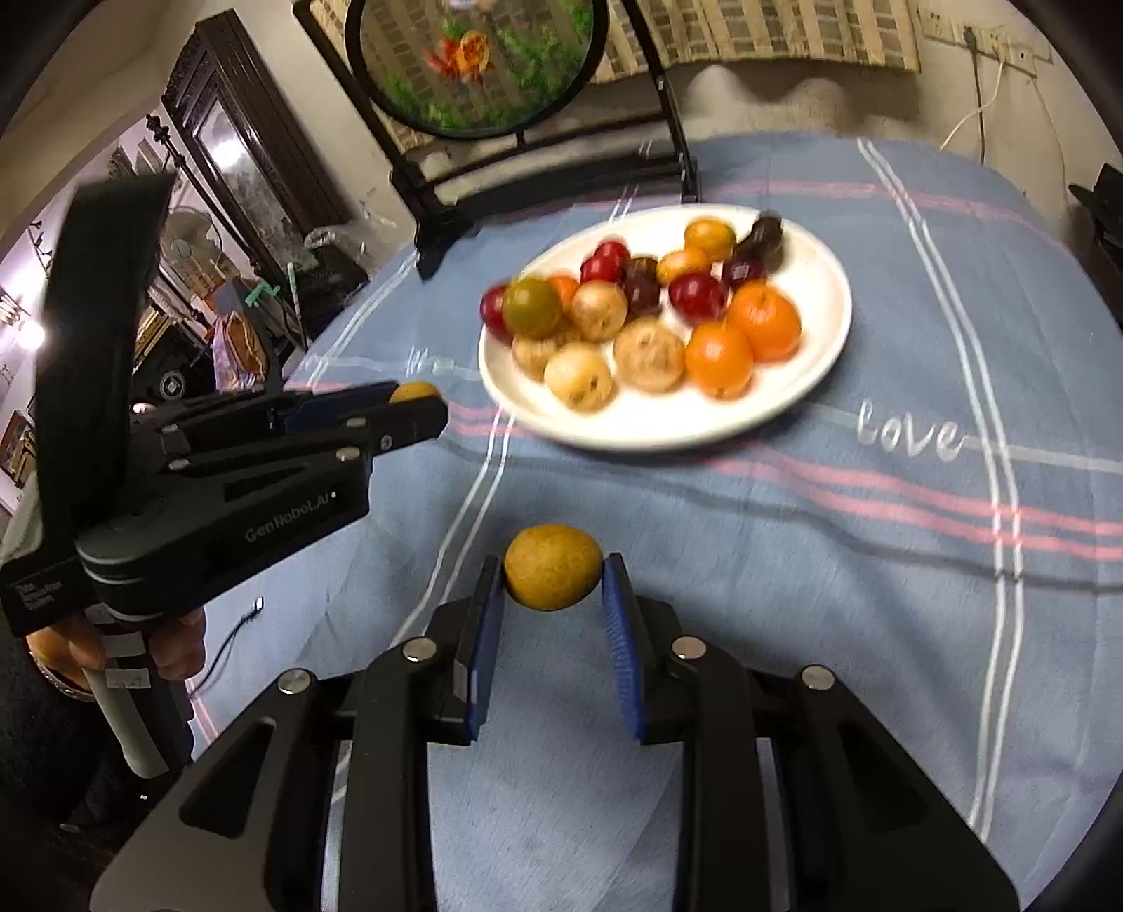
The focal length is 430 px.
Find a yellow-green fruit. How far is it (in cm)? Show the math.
Location: (552, 565)
Opposite edges: (504, 567), (601, 567)
Span in pixels = 601 - 504 = 97 px
Real span ≈ 2.6 cm
Depth = focal length * real span / span in pixels = 430 * 2.6 / 97 = 11.5 cm
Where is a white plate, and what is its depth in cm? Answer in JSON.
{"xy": [637, 419], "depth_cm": 24.2}
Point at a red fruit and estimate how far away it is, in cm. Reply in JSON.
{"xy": [695, 292], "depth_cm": 24.4}
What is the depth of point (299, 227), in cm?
121.5
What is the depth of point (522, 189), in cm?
44.8
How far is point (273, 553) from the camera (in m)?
0.08
